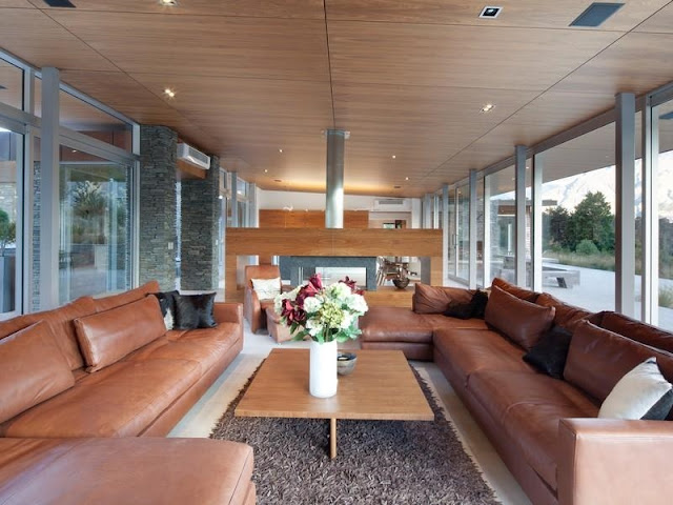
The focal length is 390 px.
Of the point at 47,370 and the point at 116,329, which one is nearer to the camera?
the point at 47,370

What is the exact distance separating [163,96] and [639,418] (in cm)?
503

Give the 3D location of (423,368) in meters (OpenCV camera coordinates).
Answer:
(0.83, 1.11, 3.68)

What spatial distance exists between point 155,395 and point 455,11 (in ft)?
10.3

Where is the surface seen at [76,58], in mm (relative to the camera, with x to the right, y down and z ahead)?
(-2414, -1800, 3586)

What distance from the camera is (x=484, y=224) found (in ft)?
27.9

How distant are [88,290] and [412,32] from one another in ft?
16.4

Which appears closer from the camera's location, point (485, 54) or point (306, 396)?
point (306, 396)

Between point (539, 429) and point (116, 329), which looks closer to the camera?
point (539, 429)

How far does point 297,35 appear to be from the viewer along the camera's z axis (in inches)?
120

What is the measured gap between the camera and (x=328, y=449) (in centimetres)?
227

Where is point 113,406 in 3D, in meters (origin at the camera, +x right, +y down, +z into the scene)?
(-1.13, 0.78, 1.95)

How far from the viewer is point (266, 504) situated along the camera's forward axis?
6.01 ft

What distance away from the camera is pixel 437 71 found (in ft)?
12.1

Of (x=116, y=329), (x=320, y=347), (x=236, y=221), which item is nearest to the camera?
(x=320, y=347)

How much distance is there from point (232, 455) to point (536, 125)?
17.9ft

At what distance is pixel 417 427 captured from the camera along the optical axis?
8.38 feet

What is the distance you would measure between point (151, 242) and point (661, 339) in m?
6.15

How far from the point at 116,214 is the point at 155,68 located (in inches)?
109

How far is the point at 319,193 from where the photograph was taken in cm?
1316

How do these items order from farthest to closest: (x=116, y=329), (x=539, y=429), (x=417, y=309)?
1. (x=417, y=309)
2. (x=116, y=329)
3. (x=539, y=429)

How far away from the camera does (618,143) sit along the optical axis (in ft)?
13.6

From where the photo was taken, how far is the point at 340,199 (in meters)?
6.34
